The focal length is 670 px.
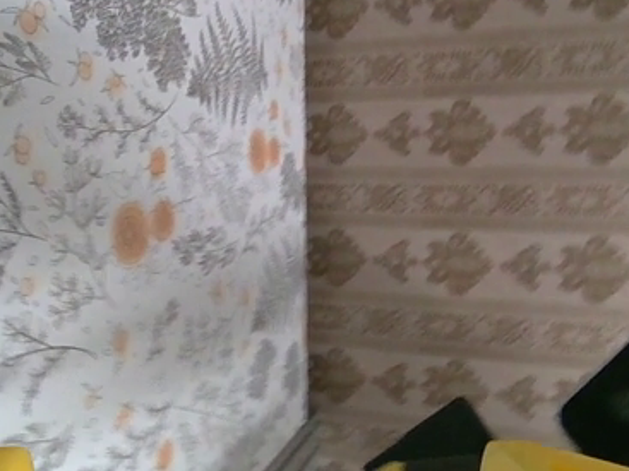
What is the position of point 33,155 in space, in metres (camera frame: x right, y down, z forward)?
(-0.140, -0.040, 0.318)

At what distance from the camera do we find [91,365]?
1.217ft

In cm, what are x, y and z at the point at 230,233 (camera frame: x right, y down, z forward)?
(-7.0, -0.1, 55.0)

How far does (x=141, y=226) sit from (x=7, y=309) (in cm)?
12.4

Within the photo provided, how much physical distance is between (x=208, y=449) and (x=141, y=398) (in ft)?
0.401

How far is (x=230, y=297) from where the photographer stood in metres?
0.554

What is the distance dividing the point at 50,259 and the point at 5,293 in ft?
0.117

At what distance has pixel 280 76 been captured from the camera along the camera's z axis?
65.0 cm

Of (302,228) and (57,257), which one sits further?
(302,228)

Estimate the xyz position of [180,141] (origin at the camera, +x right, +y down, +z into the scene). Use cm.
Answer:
(-9.5, -6.6, 46.3)

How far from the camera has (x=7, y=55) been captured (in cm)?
29.9

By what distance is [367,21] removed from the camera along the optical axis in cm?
74.2

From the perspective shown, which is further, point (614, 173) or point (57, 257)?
point (614, 173)

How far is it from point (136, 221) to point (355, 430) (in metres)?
0.480

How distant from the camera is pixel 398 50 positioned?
73.7 cm

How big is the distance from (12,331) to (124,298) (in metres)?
0.097

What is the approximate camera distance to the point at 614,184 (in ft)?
2.267

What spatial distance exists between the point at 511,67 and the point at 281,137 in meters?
0.251

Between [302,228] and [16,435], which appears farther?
[302,228]

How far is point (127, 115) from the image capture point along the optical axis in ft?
1.302

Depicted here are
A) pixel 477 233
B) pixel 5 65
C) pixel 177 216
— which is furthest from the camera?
pixel 477 233

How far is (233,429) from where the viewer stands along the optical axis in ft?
1.878

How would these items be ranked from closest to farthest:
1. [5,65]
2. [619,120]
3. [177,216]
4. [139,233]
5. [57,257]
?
[5,65] < [57,257] < [139,233] < [177,216] < [619,120]
